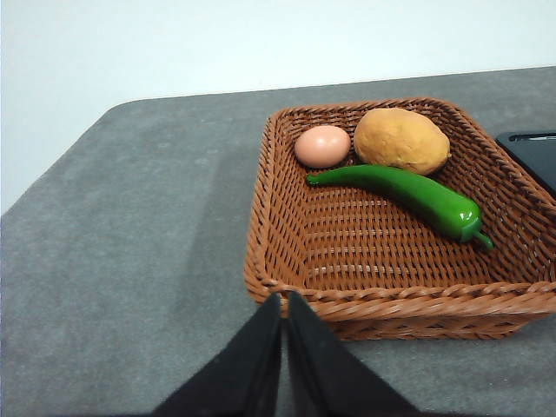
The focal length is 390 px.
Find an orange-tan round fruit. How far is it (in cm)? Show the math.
Position in the image: (400, 138)
Edge pixels: (356, 129), (449, 149)
Size in the image = sqrt((449 - 356)**2 + (149 - 129)**2) = 95 px
Physical size ~ 8.9 cm
Distance = focal length * physical size / size in the image = 390 * 8.9 / 95 = 36.5 cm
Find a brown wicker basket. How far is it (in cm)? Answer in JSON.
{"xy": [375, 273], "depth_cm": 28.4}
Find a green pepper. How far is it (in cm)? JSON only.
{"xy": [453, 213], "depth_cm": 29.2}
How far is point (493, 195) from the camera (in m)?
0.30
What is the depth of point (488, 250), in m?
0.29
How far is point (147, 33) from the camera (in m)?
0.65
